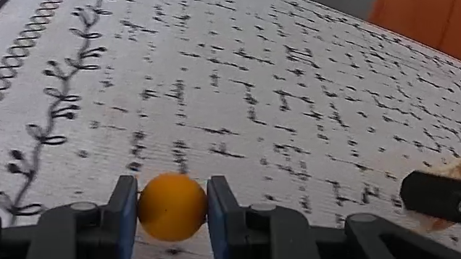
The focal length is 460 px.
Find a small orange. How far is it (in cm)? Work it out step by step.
Location: (173, 201)
Endpoints: (172, 173), (172, 241)
Apparent size = 241 - 173 = 68 px
Real size ≈ 2.1 cm
Distance = focal length × real size / apparent size = 460 × 2.1 / 68 = 14.2 cm
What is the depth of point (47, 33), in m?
0.276
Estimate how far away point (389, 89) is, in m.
0.364
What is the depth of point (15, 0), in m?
0.299
